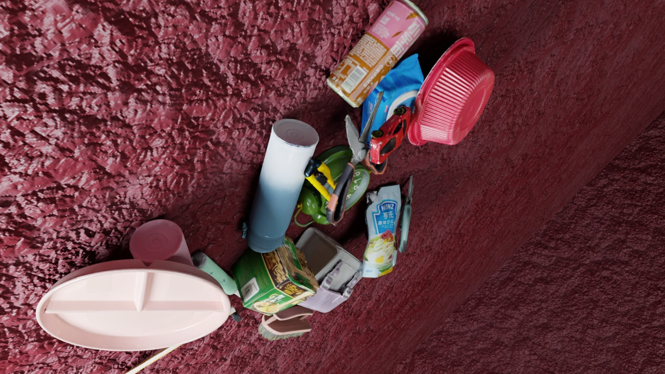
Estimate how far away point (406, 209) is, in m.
1.039
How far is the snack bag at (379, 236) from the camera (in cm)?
99.9
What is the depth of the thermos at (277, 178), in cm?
69.4
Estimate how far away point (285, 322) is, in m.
1.014
